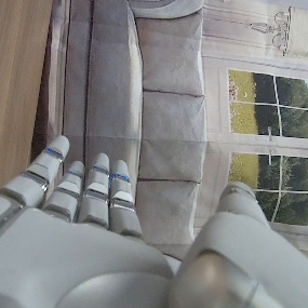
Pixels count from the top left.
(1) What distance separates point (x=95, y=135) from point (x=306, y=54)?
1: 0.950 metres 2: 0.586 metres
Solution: 2
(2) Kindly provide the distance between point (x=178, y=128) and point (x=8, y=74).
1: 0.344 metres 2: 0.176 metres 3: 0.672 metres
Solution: 1
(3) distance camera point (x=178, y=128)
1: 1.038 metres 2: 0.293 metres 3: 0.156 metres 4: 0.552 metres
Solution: 4
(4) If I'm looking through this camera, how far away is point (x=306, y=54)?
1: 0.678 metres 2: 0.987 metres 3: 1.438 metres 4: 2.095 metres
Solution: 1
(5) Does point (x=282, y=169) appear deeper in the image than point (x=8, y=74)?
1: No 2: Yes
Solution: 2
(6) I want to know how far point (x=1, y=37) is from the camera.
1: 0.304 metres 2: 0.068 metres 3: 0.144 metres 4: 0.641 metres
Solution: 1
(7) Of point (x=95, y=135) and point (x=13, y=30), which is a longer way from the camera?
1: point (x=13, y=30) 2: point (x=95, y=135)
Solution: 2
